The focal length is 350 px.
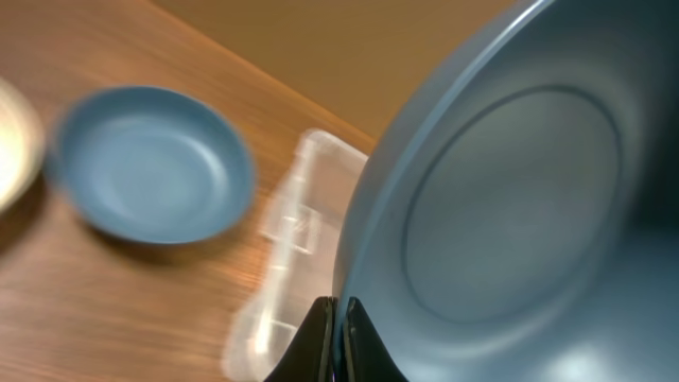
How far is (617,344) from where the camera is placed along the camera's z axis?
15.6 centimetres

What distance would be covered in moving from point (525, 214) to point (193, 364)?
1.098ft

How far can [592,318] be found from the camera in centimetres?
15.9

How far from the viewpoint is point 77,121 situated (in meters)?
0.34

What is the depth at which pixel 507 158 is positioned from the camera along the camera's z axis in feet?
0.42

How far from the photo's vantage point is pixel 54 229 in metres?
0.32

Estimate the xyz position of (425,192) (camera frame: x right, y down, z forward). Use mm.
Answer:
(30, 0, 123)

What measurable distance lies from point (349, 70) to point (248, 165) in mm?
279

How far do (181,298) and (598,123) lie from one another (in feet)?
1.23

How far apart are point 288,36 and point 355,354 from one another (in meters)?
0.58

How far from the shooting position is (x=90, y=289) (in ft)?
1.04

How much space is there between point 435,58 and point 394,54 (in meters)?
0.07

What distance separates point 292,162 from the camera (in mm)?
539

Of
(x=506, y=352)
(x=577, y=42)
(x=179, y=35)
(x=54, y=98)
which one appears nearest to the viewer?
(x=577, y=42)

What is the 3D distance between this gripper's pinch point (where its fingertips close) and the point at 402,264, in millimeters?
44

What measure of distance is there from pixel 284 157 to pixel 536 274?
0.43 meters

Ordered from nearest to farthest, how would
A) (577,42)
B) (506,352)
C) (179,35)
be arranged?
(577,42)
(506,352)
(179,35)

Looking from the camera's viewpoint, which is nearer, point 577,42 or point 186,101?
point 577,42

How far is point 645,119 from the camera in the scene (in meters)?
0.13

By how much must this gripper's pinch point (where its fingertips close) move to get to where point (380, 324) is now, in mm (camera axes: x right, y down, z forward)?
(16, 17, 36)

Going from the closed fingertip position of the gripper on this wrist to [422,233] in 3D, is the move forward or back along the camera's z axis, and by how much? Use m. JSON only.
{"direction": "forward", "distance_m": 0.034}

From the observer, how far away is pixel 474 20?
20.02 inches

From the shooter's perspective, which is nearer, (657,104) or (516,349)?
(657,104)

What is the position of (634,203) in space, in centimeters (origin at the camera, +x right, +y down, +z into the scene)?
(12.8, 0.5, 14.8)

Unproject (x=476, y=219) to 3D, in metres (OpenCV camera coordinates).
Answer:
(0.053, 0.011, 0.134)

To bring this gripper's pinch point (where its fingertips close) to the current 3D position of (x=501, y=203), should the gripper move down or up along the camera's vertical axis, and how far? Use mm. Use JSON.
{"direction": "up", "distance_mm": 29}

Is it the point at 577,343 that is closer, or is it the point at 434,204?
the point at 434,204
